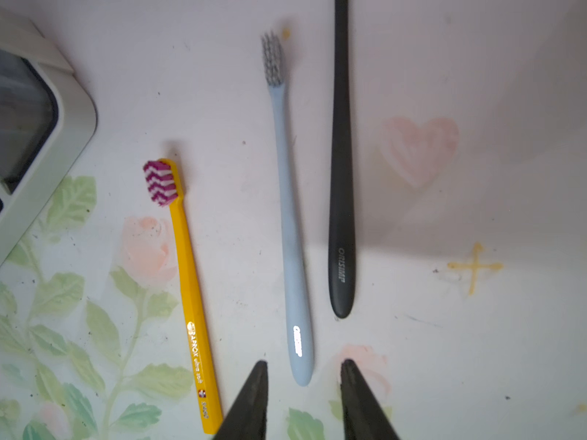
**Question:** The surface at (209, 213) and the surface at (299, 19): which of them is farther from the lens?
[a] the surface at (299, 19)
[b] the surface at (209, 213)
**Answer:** b

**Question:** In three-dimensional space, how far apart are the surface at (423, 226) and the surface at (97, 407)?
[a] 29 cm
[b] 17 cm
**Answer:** a

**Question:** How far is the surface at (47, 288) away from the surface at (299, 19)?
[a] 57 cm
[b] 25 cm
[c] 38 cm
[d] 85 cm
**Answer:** b

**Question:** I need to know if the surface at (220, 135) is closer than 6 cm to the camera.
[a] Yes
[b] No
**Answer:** b

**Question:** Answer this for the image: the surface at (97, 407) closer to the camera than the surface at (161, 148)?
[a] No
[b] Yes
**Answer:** a

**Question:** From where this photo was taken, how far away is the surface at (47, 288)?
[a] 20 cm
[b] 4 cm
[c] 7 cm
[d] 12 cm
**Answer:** a

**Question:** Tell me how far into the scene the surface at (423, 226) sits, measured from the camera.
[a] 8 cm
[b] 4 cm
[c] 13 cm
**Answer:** c

